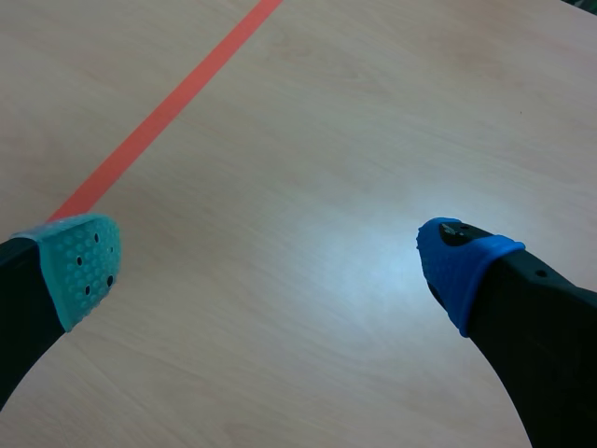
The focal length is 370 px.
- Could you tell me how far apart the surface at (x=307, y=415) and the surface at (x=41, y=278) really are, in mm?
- around 215 mm
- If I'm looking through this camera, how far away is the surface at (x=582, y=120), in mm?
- around 400 mm
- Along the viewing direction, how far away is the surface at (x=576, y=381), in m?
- around 0.062 m
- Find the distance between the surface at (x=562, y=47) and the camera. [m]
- around 0.448 m
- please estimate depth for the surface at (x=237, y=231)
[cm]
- around 29.8 cm
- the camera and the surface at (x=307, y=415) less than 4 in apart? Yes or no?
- no
